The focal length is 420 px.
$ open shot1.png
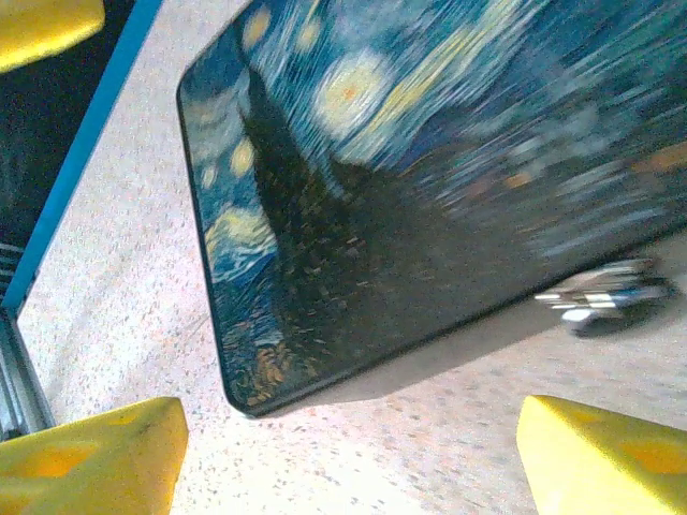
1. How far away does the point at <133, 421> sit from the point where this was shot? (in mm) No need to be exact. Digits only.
78
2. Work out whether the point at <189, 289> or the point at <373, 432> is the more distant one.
point at <189, 289>
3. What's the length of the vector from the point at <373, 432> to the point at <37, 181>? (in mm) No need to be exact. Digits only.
557
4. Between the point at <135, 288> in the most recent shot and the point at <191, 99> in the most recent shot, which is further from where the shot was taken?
point at <135, 288> in the most recent shot
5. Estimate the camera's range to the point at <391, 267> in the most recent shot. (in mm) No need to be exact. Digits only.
123
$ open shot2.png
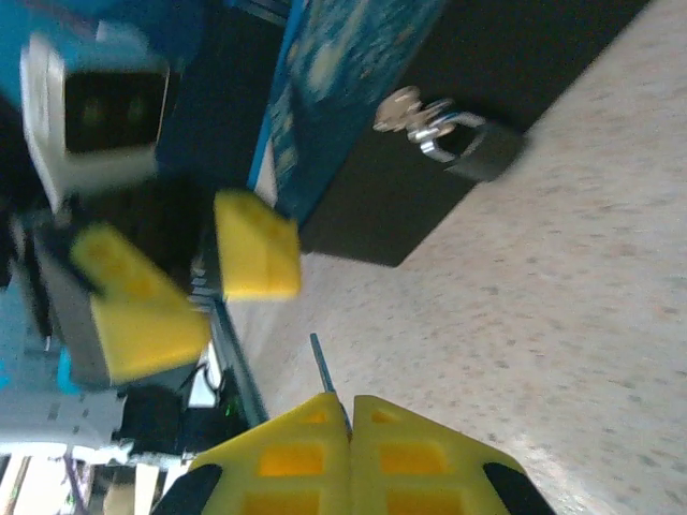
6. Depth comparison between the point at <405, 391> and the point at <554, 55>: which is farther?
point at <405, 391>
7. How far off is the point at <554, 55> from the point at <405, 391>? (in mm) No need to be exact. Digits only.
205
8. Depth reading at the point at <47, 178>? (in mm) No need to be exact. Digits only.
179
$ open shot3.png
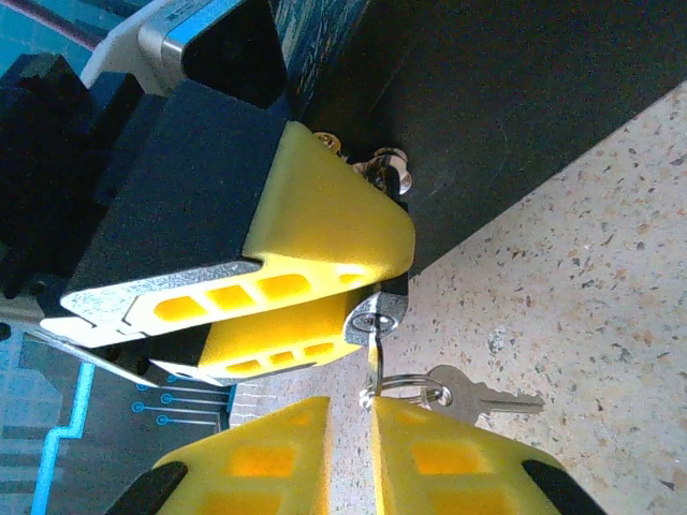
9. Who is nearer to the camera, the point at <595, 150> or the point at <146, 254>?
point at <146, 254>
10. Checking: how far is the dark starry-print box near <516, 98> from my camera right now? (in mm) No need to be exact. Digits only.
111
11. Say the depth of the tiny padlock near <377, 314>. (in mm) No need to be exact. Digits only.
108
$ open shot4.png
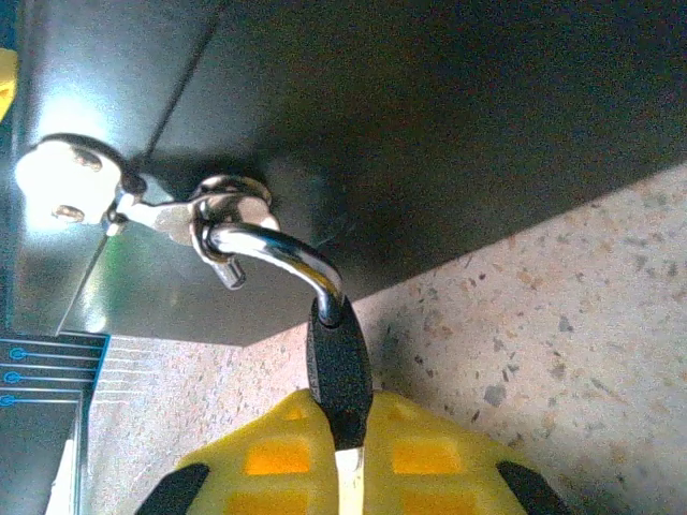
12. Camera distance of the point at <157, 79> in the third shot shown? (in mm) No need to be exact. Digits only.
141
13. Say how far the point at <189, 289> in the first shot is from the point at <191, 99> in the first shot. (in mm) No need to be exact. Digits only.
156
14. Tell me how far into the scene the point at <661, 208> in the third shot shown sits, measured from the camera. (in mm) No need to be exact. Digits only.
107
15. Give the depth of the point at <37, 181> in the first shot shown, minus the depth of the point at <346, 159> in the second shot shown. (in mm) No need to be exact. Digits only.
322
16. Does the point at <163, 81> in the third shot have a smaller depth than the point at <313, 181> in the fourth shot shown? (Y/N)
N
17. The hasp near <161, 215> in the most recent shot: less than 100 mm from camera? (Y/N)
Y
